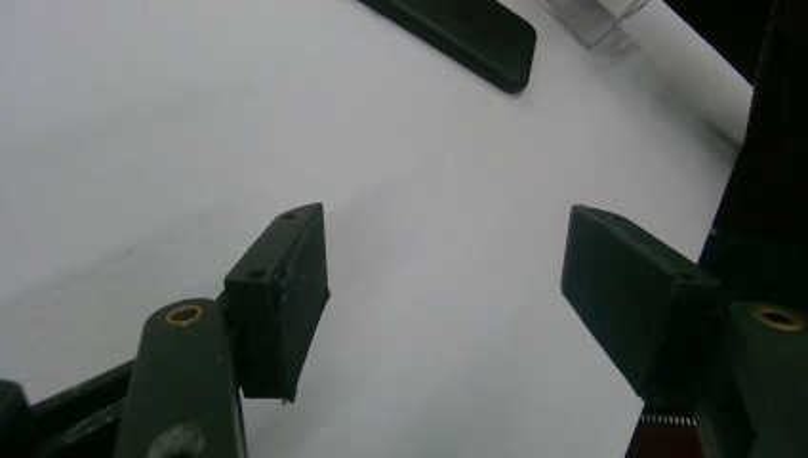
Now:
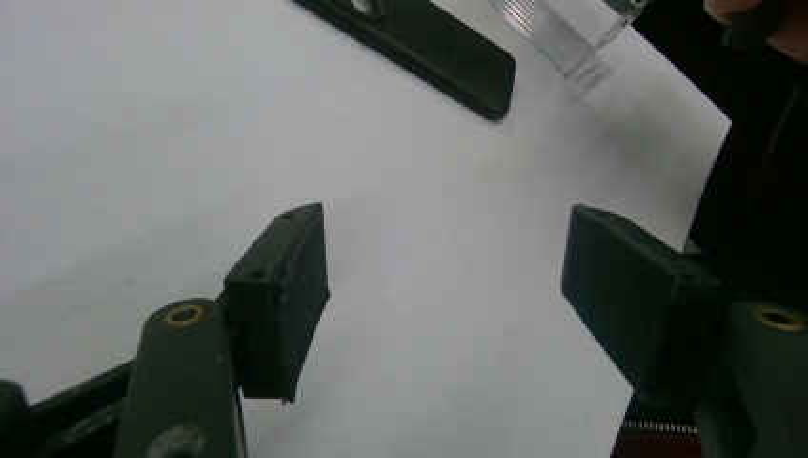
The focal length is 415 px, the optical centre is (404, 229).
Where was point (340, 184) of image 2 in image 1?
[352, 165]
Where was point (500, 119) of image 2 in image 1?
[519, 92]
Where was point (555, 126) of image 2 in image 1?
[576, 101]
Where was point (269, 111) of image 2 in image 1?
[276, 86]
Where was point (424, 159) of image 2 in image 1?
[440, 137]
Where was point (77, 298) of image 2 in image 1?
[77, 292]
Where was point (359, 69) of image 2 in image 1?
[370, 39]
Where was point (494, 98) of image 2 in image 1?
[513, 69]
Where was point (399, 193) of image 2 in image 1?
[414, 174]
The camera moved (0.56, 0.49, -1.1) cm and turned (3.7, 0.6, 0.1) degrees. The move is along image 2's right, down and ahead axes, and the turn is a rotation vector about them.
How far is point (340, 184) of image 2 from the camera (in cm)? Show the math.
Match in image 1: (352, 165)
Lens distortion: small
Without the rotation = (352, 165) rotated by (-3.7, -0.6, -0.1) degrees = (348, 192)
Shift in x = 348 - 340 = 8 px, too small to triangulate
Depth by eye ≈ 19.9 cm
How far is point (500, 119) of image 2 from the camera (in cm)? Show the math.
Match in image 1: (519, 92)
Lens distortion: small
Without the rotation = (519, 92) rotated by (-3.7, -0.6, -0.1) degrees = (512, 121)
Shift in x = 512 - 500 = 12 px
Pixels from centre = 512 - 404 = 108 px
Depth = (focal length × move right - pixels from centre × move ahead) / shift = (415 × 0.56 - 108 × (-1.1)) / 12 = (232.4 - (-118.8)) / 12 = 351.2 / 12 = 29.3 cm
